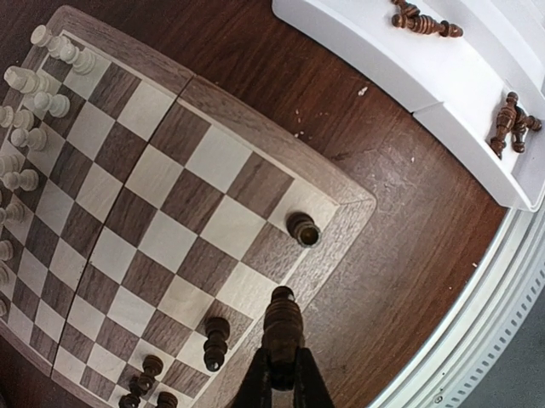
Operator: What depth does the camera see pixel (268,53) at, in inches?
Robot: Maybe 7.2 in.
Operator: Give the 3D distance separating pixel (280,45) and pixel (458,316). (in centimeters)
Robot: About 28.2 cm, straight-line.
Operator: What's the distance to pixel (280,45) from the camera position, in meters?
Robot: 0.183 m, roughly.
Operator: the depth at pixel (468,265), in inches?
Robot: Its depth is about 8.7 in.
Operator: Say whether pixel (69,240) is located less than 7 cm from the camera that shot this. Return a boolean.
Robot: False
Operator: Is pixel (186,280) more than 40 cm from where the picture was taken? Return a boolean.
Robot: False
